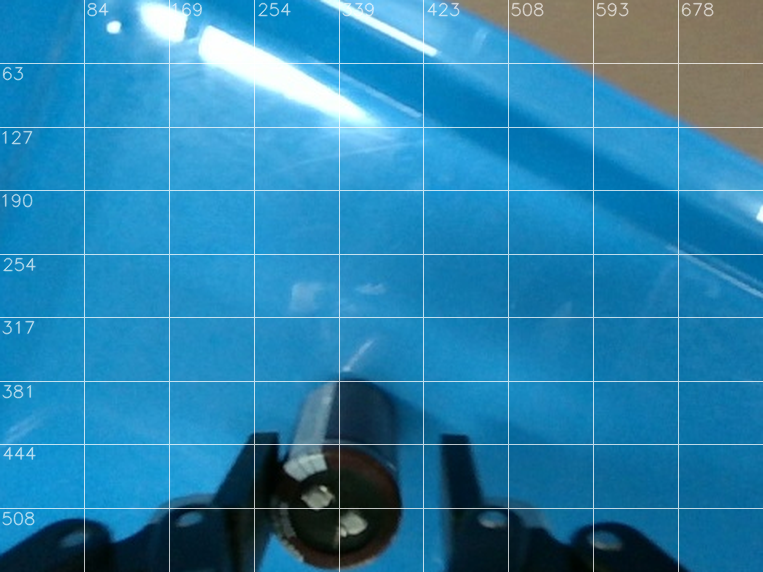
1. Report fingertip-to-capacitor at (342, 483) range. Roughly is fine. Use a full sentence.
Measured from the fingertips, the capacitor at (342, 483) is 3 cm away.
